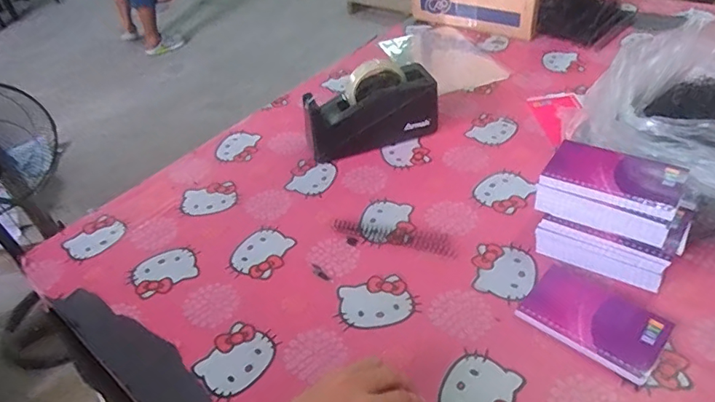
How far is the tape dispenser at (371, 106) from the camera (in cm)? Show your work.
Endpoints: (305, 127), (437, 91)
Actual size ~ 20.9 cm
Apparent size = sqrt((437 - 305)**2 + (127 - 91)**2) = 137 px
Focal length ~ 510 px
Distance = focal length * actual size / apparent size = 510 * 20.9 / 137 = 77.8 cm
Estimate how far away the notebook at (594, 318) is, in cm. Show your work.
Endpoints: (535, 286), (660, 357)
Actual size ~ 14.6 cm
Apparent size = sqrt((660 - 535)**2 + (357 - 286)**2) = 144 px
Distance = focal length * actual size / apparent size = 510 * 14.6 / 144 = 51.7 cm
